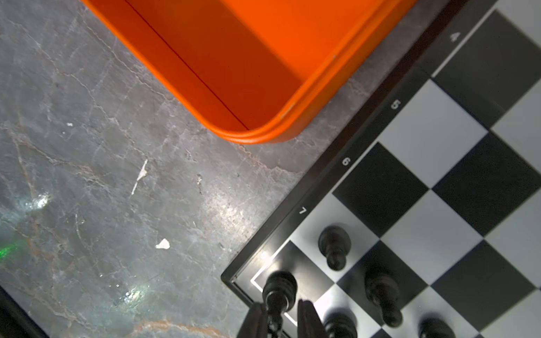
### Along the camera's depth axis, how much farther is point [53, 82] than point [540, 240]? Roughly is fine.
about 68 mm

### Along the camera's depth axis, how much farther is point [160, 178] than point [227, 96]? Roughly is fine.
about 20 mm

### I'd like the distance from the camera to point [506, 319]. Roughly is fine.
about 102 mm

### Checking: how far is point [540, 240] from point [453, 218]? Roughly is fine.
about 35 mm

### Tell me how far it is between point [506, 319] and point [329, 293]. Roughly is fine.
about 81 mm

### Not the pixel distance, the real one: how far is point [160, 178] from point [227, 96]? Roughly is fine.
about 67 mm

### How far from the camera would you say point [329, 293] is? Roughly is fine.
about 119 mm

